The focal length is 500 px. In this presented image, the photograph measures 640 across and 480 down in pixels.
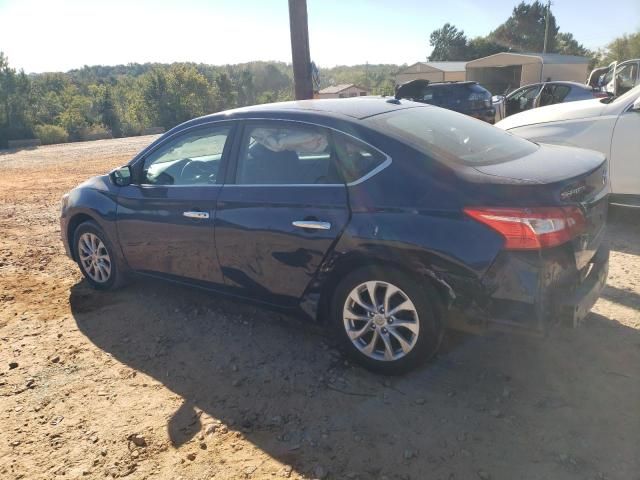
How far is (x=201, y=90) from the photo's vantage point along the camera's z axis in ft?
186

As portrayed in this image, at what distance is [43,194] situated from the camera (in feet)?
33.8

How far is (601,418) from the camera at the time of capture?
8.62ft

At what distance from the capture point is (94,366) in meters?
3.52

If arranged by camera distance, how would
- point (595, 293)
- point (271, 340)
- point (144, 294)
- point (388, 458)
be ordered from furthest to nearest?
point (144, 294), point (271, 340), point (595, 293), point (388, 458)

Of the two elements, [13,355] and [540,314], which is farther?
[13,355]

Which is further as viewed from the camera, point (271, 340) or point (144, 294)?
point (144, 294)

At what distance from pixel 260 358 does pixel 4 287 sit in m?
3.23

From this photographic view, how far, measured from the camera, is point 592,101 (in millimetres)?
5906

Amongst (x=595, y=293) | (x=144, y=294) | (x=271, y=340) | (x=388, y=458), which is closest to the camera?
(x=388, y=458)

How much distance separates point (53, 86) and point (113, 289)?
76044mm

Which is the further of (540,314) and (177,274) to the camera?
(177,274)

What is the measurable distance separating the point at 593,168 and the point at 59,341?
4009mm

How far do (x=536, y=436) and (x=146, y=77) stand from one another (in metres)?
61.4

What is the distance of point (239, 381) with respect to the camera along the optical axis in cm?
322

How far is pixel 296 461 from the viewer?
8.21 ft

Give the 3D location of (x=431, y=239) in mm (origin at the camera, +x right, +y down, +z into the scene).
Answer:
(610, -3, 2723)

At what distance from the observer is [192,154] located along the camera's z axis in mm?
4109

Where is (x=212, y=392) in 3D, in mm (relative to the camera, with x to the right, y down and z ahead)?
(-676, 959, 3129)

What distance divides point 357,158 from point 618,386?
202 centimetres

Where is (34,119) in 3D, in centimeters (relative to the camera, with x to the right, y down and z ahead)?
(-1842, -778, 3209)

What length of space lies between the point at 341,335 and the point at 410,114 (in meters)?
1.61

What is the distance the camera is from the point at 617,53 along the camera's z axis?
5231 centimetres
